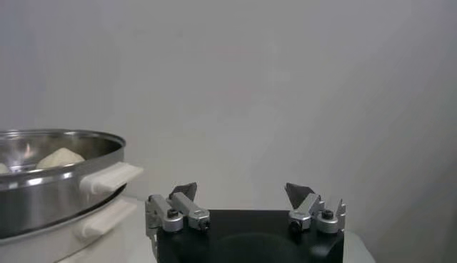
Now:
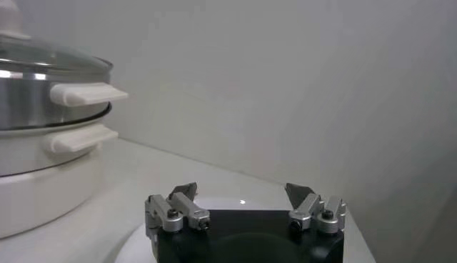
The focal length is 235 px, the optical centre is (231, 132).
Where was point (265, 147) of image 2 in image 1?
[272, 185]
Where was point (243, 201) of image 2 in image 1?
hidden
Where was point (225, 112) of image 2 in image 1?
[229, 158]
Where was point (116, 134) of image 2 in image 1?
[135, 206]
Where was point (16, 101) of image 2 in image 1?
[51, 201]
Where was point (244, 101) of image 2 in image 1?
[245, 145]
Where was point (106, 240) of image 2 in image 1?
out of view
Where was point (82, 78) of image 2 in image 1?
[102, 164]
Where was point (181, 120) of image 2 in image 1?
[189, 171]
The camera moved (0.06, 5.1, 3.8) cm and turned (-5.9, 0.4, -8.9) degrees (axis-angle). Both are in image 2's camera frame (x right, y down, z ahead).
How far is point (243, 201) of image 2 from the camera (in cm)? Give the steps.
In image 1: hidden, so can't triangulate
Depth by eye ≈ 45.5 cm
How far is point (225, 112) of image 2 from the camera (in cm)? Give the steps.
In image 1: (229, 158)
Lens distortion: small
With the camera's turn undone = (229, 158) rotated by (5.9, -0.4, 8.9) degrees = (225, 133)
Disparity in y = 133 - 112 = 21 px
Pixels from centre = 133 - 132 = 1 px
Depth = (focal length × move down - pixels from centre × move ahead) / disparity = (235 × 5.1 - 1 × 3.8) / 21 = (1198.5 - 3.8) / 21 = 1194.7 / 21 = 56.9 cm
